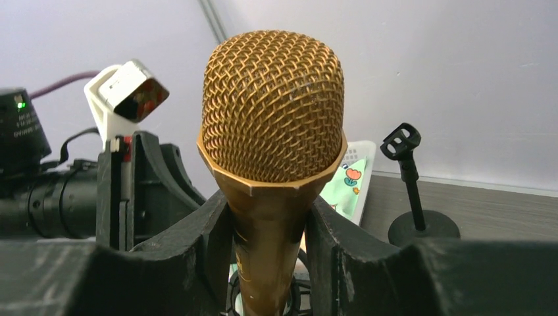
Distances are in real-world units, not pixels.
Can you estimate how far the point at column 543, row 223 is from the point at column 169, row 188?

0.541 metres

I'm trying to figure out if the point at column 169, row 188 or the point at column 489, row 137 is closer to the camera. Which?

the point at column 169, row 188

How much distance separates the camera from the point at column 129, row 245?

0.192 metres

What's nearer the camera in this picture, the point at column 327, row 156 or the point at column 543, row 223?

the point at column 327, row 156

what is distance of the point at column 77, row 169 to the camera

0.218 metres

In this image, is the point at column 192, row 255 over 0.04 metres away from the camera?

yes

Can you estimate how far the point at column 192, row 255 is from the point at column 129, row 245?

0.150 metres

